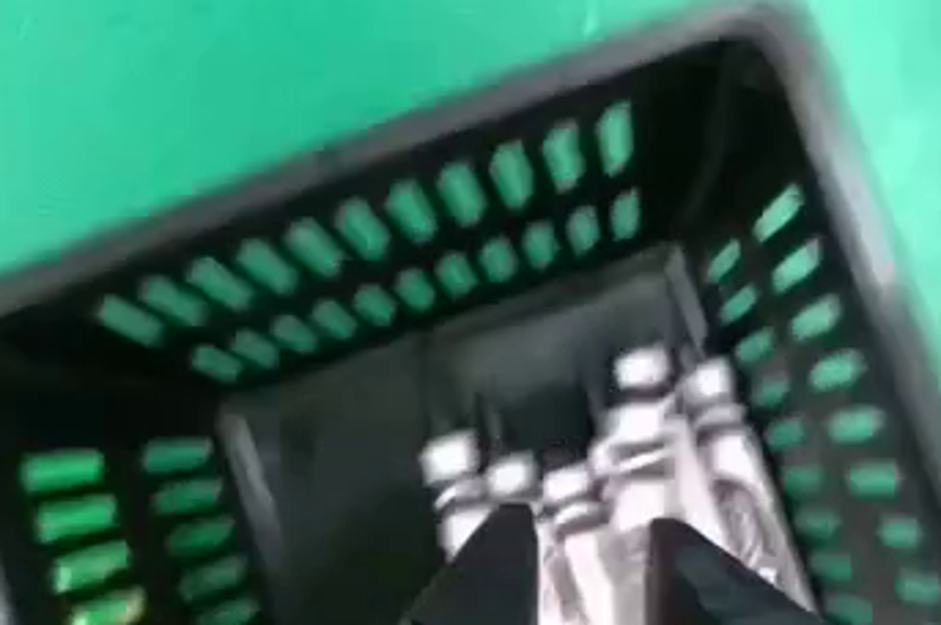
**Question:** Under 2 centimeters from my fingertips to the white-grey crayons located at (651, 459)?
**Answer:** No

